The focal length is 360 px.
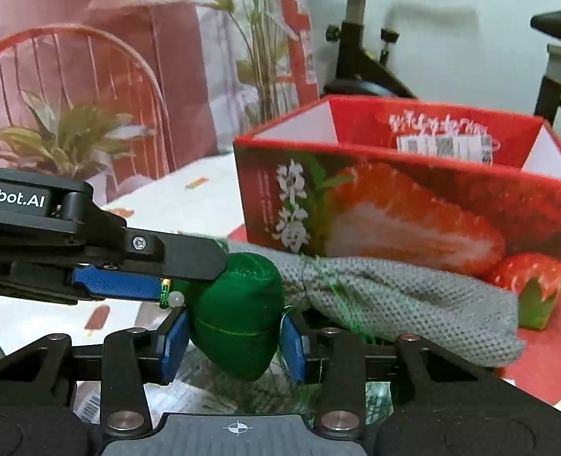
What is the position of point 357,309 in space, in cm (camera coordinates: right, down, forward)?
(5.1, 5.2, 23.0)

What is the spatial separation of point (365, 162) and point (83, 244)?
216 mm

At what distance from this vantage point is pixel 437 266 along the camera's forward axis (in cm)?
27.5

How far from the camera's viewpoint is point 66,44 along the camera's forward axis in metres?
0.417

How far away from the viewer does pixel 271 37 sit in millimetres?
783

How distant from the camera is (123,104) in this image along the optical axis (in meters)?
0.533

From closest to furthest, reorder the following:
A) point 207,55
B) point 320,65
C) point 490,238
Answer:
point 490,238 < point 207,55 < point 320,65

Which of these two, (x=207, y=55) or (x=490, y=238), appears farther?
(x=207, y=55)

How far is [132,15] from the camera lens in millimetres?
493

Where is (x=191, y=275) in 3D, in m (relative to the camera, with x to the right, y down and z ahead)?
(-0.032, 0.018, 0.130)

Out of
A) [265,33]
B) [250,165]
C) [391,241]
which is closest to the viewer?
[391,241]

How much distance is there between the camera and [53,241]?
9.6 cm

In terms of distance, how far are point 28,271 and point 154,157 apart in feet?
1.646

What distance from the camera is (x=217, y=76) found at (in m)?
0.688

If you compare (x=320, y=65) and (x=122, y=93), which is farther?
(x=320, y=65)

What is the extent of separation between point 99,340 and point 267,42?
28.96 inches

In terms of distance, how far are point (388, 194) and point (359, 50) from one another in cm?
84.6

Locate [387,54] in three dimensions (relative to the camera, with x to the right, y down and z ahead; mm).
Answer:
(316, -486, 924)

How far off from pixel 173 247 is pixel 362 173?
0.180m

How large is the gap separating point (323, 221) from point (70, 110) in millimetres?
411

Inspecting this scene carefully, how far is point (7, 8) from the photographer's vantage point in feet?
1.052

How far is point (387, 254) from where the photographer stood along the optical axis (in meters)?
0.297

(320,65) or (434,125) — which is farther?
(320,65)
